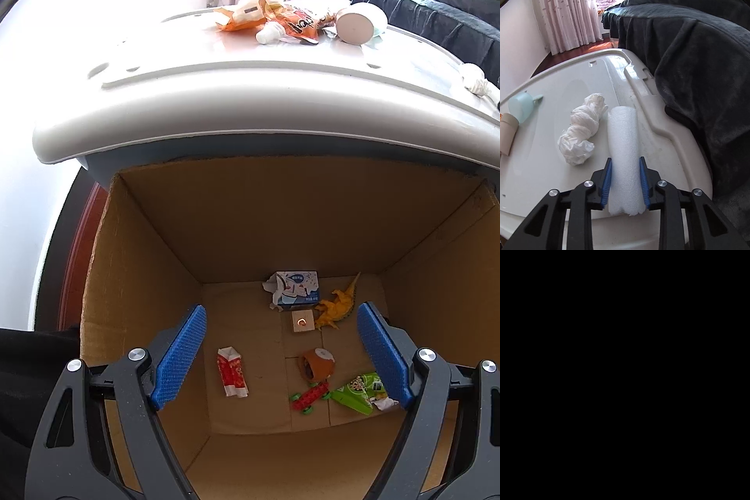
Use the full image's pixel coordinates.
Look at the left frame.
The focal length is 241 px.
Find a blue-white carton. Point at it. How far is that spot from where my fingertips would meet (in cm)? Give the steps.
Where the fingertips would meet: pixel (283, 309), depth ≈ 13.1 cm
Blue-white carton: pixel (297, 291), depth ≈ 38.1 cm
Ahead = object depth - fingertip depth = 38.1 - 13.1 = 25.0 cm
Right of the fingertips ≈ 2.2 cm
Down from the fingertips ≈ 3.7 cm
Straight-line distance = sqrt(ahead^2 + right^2 + down^2) = sqrt(25.0^2 + 2.2^2 + 3.7^2) = 25.4 cm
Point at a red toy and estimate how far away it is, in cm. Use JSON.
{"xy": [308, 395], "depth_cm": 34.2}
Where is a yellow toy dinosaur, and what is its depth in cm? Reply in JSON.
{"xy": [337, 308], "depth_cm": 38.8}
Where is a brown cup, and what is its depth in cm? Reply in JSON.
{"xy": [317, 363], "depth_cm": 34.8}
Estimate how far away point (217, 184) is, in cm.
18.2
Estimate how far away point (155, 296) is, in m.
0.217
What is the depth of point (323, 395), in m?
0.348
